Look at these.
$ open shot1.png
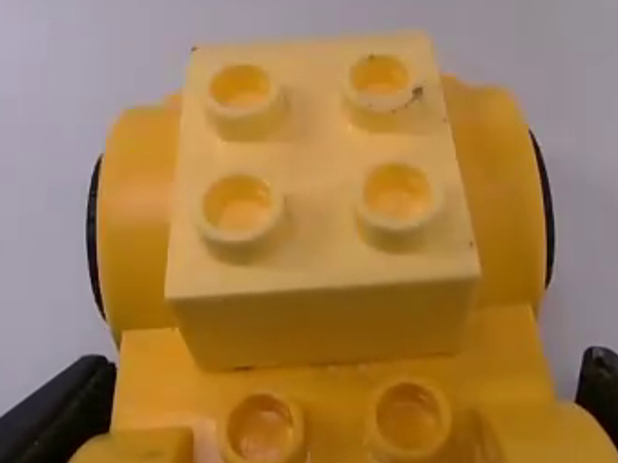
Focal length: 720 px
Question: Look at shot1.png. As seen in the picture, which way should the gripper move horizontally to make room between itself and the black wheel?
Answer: right

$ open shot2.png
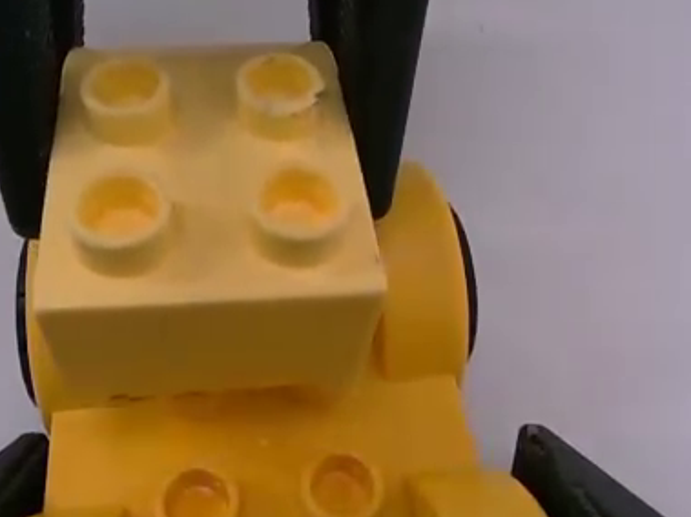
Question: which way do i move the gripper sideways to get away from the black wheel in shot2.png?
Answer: left

